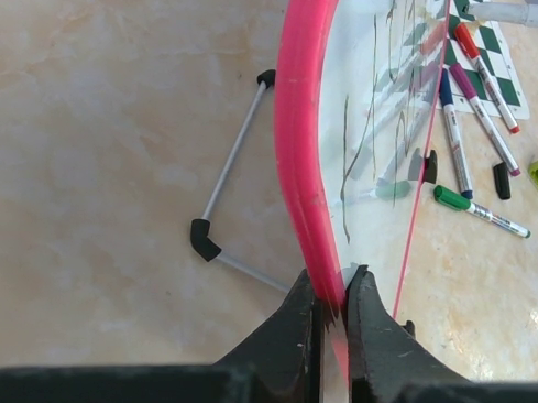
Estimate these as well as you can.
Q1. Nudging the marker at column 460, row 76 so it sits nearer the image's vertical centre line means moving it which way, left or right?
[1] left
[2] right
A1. 1

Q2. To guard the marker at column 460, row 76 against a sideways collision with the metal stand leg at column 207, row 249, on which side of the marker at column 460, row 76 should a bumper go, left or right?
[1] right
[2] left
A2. 2

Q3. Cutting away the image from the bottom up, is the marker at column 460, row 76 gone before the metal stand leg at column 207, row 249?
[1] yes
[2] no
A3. 2

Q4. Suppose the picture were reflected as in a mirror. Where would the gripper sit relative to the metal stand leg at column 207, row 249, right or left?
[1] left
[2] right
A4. 1

